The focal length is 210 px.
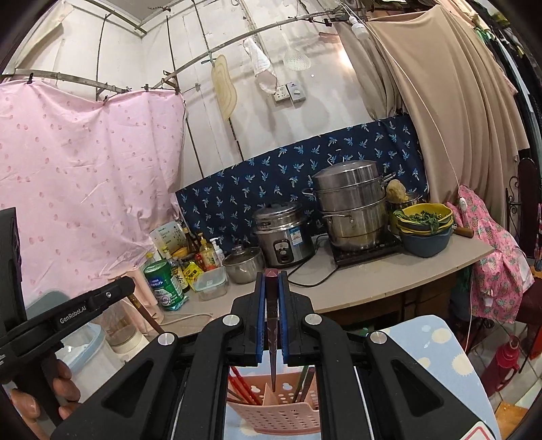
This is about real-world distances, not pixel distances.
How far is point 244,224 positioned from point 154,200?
543 mm

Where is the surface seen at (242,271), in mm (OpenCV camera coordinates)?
(-129, 188, 883)

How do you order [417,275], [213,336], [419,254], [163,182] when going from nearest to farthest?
[213,336] → [417,275] → [419,254] → [163,182]

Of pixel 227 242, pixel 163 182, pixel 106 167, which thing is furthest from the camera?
pixel 227 242

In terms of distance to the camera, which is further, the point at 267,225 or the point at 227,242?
the point at 227,242

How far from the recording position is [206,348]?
0.195 feet

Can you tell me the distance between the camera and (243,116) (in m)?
1.130

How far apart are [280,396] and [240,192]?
3.330 feet

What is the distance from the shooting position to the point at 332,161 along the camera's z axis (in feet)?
3.336

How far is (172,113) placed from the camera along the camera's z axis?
3.482ft

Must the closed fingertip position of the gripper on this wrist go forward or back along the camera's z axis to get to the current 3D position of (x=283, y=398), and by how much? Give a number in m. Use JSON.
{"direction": "forward", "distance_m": 0.160}

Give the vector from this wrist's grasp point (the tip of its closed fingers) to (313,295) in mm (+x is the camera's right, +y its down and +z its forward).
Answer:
(135, 189, 534)

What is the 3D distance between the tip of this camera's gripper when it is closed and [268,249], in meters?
0.790

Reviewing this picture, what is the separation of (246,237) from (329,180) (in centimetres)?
68.9

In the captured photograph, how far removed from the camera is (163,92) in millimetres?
966

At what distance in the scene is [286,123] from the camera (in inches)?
43.58

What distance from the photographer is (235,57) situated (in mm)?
1014

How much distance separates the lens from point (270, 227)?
0.884m

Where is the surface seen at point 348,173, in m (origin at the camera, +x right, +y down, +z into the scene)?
(0.259, -0.184, 0.672)

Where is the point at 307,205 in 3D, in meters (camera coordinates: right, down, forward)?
(0.187, -0.115, 1.112)

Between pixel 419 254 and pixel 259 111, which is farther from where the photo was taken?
pixel 259 111

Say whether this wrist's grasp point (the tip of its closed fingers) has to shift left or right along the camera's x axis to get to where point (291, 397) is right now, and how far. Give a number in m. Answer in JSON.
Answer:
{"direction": "right", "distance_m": 0.033}

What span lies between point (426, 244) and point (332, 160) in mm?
633

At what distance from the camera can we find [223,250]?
4.322 feet

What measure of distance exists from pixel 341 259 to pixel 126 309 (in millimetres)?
808

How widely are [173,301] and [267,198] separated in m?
0.707
